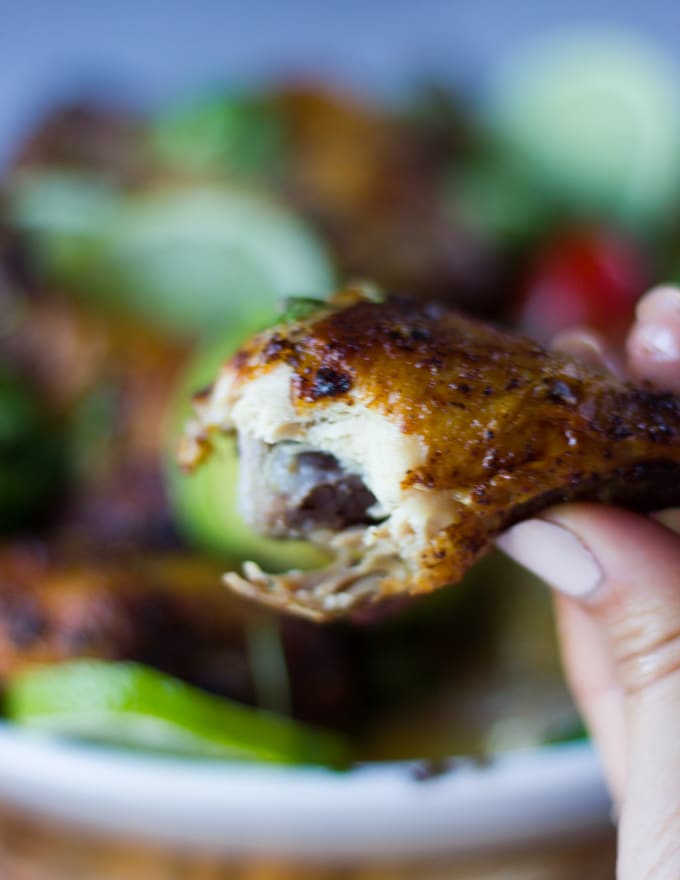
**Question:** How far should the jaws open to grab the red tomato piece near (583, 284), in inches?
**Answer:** 1.0 inches.

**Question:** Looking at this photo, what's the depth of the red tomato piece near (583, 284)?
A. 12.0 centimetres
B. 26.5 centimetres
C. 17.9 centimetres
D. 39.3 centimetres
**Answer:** B

